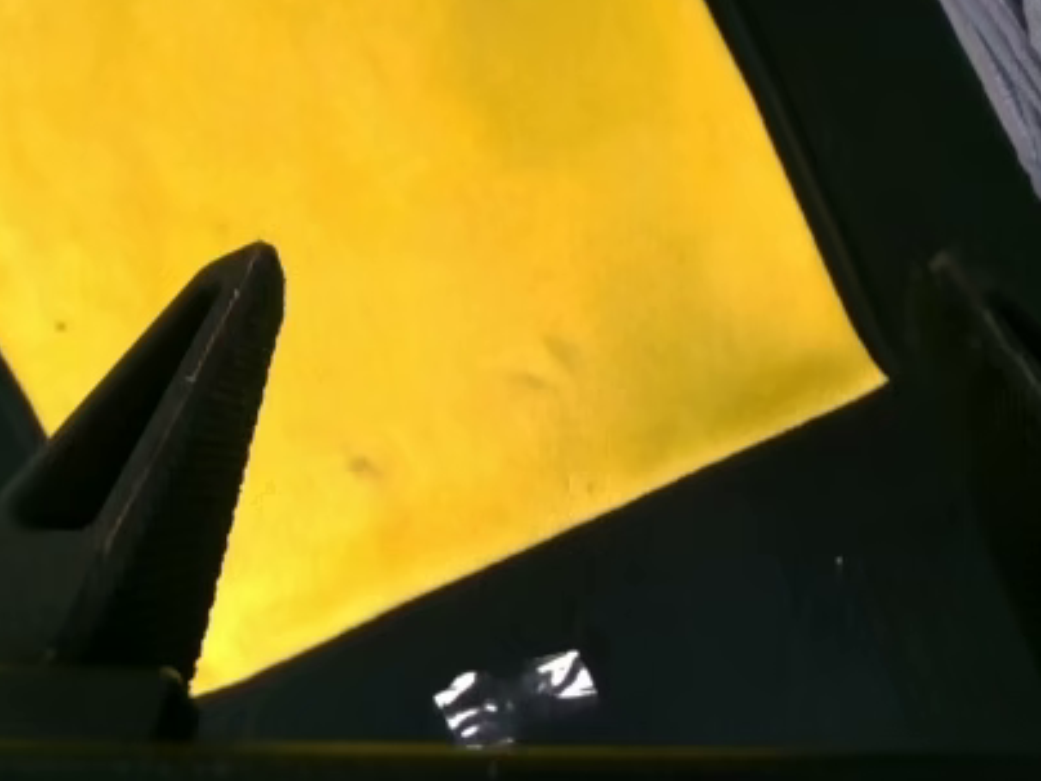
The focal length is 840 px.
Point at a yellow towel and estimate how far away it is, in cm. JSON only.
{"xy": [405, 83], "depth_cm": 28.2}
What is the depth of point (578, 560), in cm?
29.9
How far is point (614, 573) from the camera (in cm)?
30.0
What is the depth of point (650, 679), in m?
0.30
